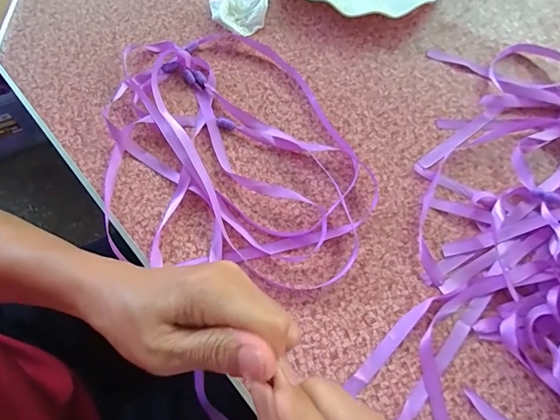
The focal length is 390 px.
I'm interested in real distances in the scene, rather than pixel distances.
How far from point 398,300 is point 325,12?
29.0 centimetres

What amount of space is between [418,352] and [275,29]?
0.318 m

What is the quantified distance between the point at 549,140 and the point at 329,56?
0.208m

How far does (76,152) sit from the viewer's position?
0.333 meters

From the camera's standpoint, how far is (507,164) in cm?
37.4

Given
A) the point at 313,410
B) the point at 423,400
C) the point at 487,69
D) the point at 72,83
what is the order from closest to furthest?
the point at 313,410 → the point at 423,400 → the point at 72,83 → the point at 487,69

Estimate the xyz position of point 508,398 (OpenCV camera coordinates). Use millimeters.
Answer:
(158, 130, 318)

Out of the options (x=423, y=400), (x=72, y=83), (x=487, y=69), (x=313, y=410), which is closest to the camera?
(x=313, y=410)

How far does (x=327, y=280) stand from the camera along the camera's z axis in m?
0.326

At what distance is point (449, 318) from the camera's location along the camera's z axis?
32.9cm

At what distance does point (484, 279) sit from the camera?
1.100 ft

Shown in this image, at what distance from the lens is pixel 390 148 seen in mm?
366

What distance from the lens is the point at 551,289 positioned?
1.100 feet

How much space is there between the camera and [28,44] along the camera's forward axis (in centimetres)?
36.1

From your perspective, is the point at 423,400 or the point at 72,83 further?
the point at 72,83

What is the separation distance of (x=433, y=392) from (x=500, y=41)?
337 millimetres

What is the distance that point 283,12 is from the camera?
0.399 meters

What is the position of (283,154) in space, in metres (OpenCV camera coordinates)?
(0.001, -0.052, 0.353)

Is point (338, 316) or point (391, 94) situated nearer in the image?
point (338, 316)

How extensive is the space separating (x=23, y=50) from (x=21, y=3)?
70 mm

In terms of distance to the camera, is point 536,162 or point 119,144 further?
point 536,162

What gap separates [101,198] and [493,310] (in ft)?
1.069

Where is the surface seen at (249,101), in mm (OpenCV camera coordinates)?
(-30, -105, 365)
